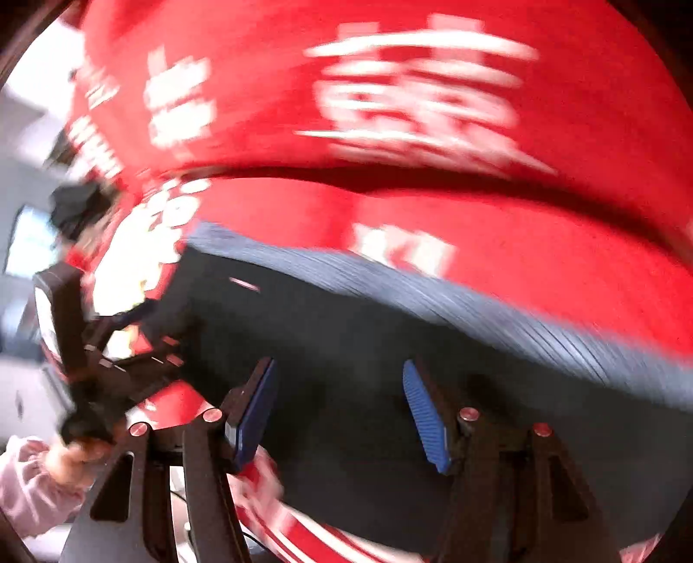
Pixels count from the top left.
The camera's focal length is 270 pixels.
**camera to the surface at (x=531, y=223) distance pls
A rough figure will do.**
18 centimeters.

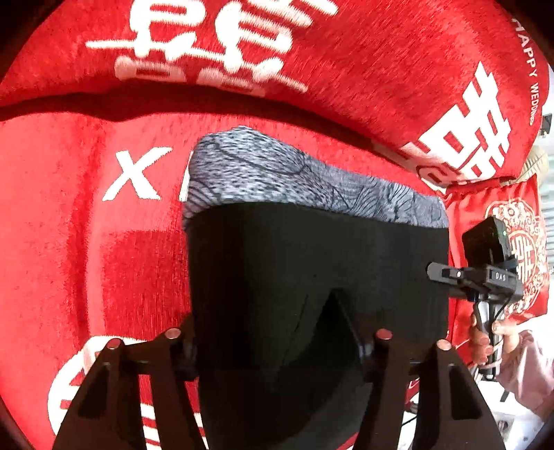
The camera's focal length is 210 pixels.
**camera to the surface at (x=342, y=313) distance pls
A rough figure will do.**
9 centimeters.

